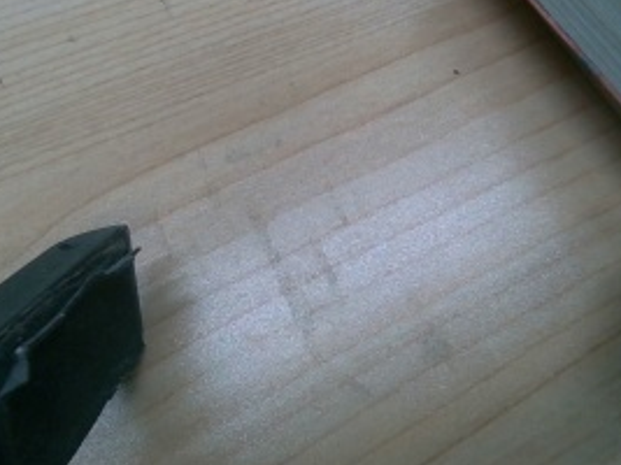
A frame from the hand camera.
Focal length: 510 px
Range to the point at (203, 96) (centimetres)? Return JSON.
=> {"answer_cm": 11.5}
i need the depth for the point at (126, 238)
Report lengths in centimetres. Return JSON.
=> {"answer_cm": 8.4}
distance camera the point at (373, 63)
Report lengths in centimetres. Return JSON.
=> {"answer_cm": 11.6}
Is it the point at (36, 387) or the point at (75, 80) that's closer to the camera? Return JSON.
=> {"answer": "point at (36, 387)"}
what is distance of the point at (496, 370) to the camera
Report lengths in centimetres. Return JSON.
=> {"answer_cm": 9.4}
